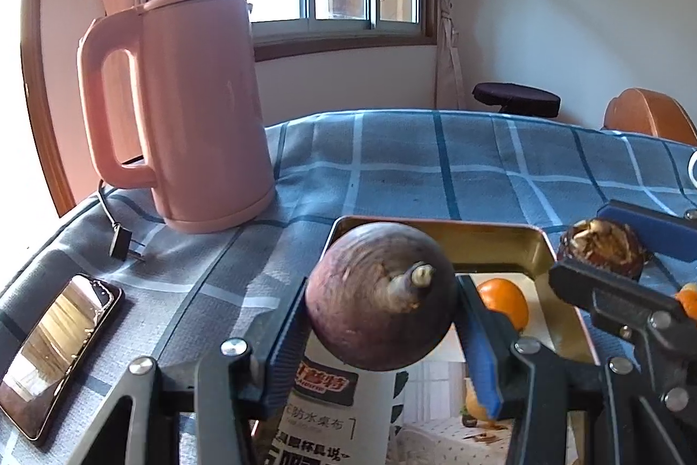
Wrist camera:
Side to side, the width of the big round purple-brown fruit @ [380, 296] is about 4.7cm.
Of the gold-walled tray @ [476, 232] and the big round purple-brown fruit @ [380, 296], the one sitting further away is the gold-walled tray.
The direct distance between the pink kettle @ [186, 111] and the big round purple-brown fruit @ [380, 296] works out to 25.7cm.
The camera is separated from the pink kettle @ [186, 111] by 24.7cm.
